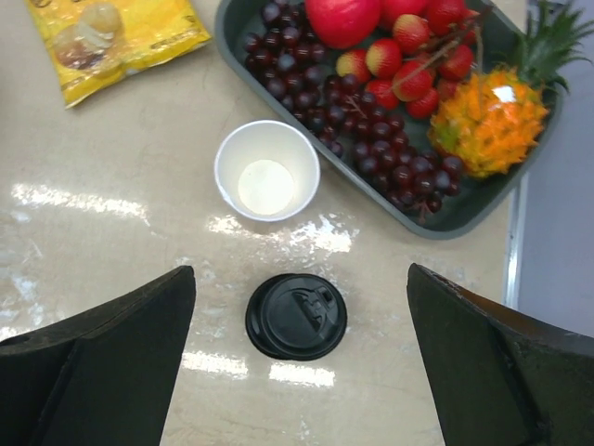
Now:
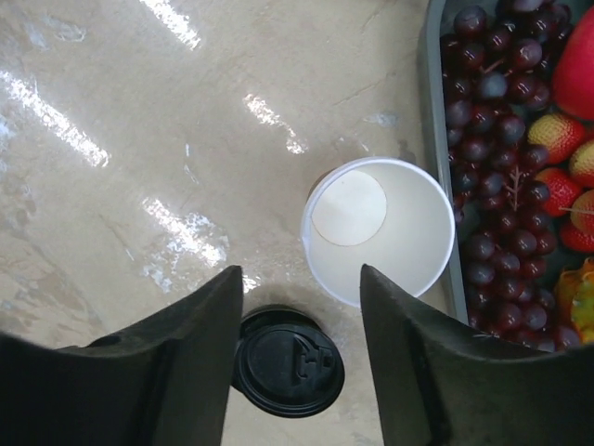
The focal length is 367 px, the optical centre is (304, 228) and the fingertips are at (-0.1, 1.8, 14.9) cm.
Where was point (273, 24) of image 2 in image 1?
[152, 119]
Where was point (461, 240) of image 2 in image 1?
[351, 159]
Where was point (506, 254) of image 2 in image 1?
[374, 143]
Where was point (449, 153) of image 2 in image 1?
[295, 113]
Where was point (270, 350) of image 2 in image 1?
[284, 315]
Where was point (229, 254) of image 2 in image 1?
[215, 270]
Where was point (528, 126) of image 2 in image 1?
[334, 70]
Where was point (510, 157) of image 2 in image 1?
[335, 92]
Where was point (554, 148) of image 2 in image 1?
[356, 70]
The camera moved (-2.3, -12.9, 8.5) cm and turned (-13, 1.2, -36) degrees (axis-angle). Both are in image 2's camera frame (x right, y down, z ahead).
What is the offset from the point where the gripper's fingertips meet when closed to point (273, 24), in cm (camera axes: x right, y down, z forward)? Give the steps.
Same point in image 1: (152, 119)
Lens distortion: small
Corrected for the turn = (152, 119) rotated by (13, -1.2, 36) degrees = (257, -61)
Disparity in y = -61 - 24 = -85 px
Pixels from centre = -61 - 228 = -289 px
Depth = (focal length × move down - pixels from centre × move ahead) / disparity = (367 × (-12.9) - (-289) × 8.5) / (-85) = (-4734.3 - (-2456.5)) / (-85) = -2277.8 / (-85) = 26.8 cm
Right of the camera ≈ -2.3 cm
Down from the camera ≈ -15.1 cm
Offset = (right, down, depth) - fingertips = (-2.3, -15.1, 26.8) - (-0.1, 1.8, 14.9) = (-2.2, -16.9, 11.9) cm
Is that point where the fingertips would close? no
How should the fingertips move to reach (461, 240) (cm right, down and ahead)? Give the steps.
Same point in image 1: (351, 159)
Lens distortion: small
Corrected for the turn = (351, 159) rotated by (13, -1.2, 36) degrees = (406, 116)
Disparity in y = 116 - 240 = -124 px
Pixels from centre = 116 - 228 = -112 px
Depth = (focal length × move down - pixels from centre × move ahead) / disparity = (367 × (-12.9) - (-112) × 8.5) / (-124) = (-4734.3 - (-952)) / (-124) = -3782.3 / (-124) = 30.5 cm
Right of the camera ≈ 13.2 cm
Down from the camera ≈ 1.0 cm
Offset = (right, down, depth) - fingertips = (13.2, 1.0, 30.5) - (-0.1, 1.8, 14.9) = (13.3, -0.8, 15.6) cm
Is that point where the fingertips would close? no
